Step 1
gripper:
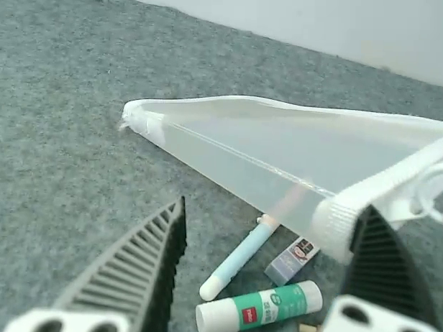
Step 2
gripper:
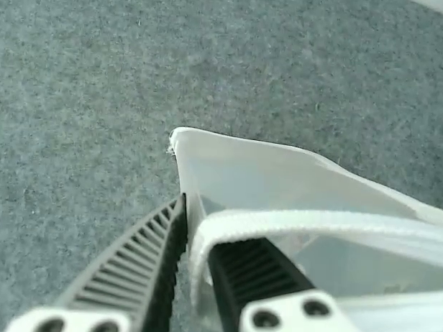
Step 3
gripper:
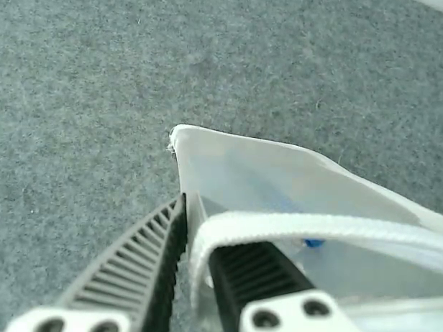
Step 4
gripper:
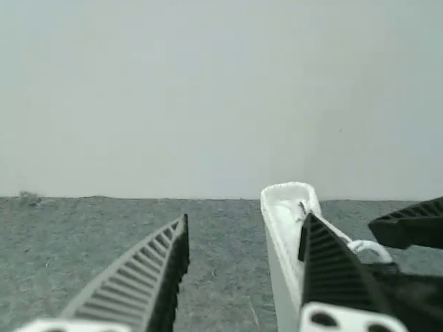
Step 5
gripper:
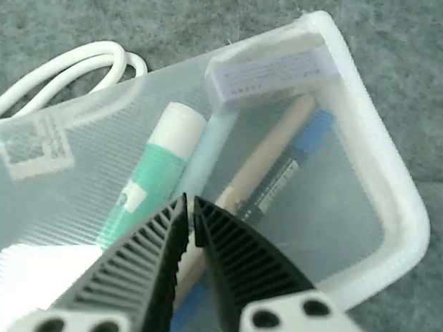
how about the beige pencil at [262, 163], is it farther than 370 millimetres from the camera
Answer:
Nope.
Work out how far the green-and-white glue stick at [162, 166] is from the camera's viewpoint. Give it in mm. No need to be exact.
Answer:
142 millimetres.
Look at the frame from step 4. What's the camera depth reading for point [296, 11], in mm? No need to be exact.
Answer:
416 millimetres.
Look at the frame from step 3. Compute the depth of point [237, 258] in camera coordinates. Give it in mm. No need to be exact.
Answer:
100 millimetres.
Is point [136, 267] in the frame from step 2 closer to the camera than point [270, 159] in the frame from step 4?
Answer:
Yep.
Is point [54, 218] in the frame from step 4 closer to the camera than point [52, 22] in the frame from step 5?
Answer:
Nope.
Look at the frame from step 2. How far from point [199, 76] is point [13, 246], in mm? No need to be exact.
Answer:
231 millimetres.
